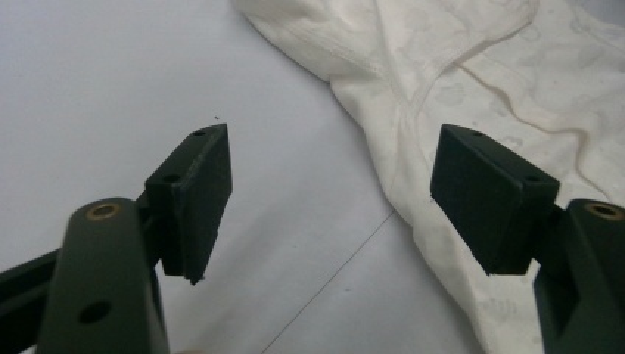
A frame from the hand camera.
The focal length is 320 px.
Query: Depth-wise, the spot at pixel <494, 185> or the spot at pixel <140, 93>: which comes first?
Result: The spot at pixel <494, 185>.
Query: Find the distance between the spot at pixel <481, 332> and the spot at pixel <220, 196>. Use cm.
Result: 13 cm.
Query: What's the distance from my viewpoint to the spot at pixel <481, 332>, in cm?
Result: 14 cm.
